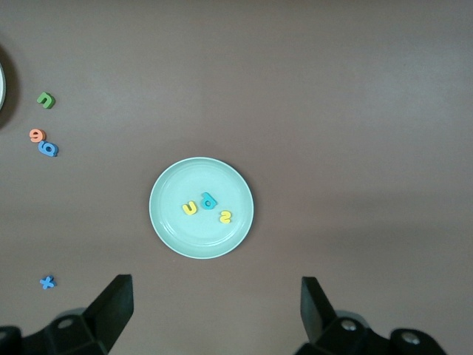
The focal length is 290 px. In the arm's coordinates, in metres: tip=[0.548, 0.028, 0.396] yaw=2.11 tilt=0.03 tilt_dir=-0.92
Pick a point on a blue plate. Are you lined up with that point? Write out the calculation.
Blue plate: at (199, 236)
Spot straight below the gripper: (237, 185)
Gap right in the image ≈ -0.077 m
Gap up in the image ≈ -0.102 m
Image right, in the arm's axes = (cos(yaw), sin(yaw)) = (cos(2.11), sin(2.11)) = (-0.513, 0.858)
Image up, in the arm's axes = (-sin(yaw), cos(yaw)) = (-0.858, -0.513)
Move = gap right · image right + gap up · image up = -0.077 · (-0.513, 0.858) + (-0.102) · (-0.858, -0.513) = (0.127, -0.014) m
Target = tip + move = (0.548, 0.028) + (0.127, -0.014) = (0.675, 0.014) m
Length of the move = √(0.127² + (-0.014)²) = 0.128 m
Lined up (within 0.02 m)? 0.128 ≥ 0.02, so no
